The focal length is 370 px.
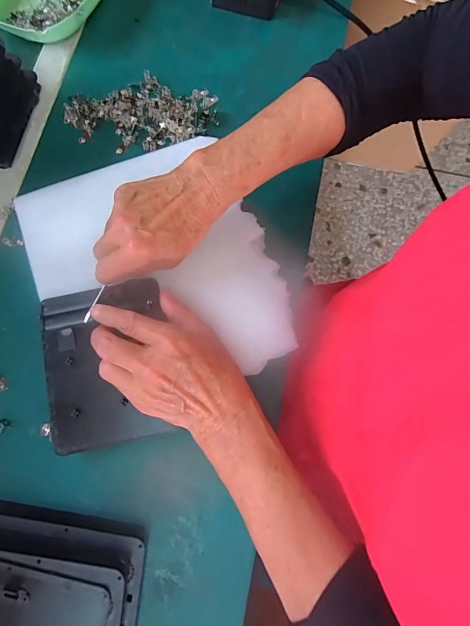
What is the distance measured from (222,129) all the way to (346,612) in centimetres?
39.9

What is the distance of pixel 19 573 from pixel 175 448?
13.5 cm

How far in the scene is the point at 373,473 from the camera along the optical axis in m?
0.265

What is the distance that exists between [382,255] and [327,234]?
0.172 meters

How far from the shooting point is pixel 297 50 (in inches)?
16.21

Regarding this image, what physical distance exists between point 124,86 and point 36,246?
0.208m

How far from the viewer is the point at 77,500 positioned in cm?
31.2

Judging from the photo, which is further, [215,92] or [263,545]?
[215,92]

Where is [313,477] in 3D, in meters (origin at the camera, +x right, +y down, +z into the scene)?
(0.061, 0.135, 0.349)

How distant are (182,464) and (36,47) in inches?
18.58

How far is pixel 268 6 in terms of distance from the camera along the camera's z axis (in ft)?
1.292

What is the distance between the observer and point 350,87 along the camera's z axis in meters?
0.280

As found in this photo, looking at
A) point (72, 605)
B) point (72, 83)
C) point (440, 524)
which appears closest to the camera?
point (440, 524)

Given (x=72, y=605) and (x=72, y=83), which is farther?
(x=72, y=83)

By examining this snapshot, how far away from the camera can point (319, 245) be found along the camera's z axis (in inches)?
45.46

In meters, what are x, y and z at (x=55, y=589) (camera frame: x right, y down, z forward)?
(-0.126, 0.188, 0.262)

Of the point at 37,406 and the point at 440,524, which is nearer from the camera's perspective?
the point at 440,524

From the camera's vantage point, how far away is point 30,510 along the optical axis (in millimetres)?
297

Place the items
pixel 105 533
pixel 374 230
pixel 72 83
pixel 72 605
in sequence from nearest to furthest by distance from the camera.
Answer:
pixel 72 605 < pixel 105 533 < pixel 72 83 < pixel 374 230

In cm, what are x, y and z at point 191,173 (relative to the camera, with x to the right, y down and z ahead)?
(-3.7, -11.7, 29.0)

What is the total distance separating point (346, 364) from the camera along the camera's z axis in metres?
0.298

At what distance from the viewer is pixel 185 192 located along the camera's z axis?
28.7 cm

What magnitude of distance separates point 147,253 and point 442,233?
0.209 meters
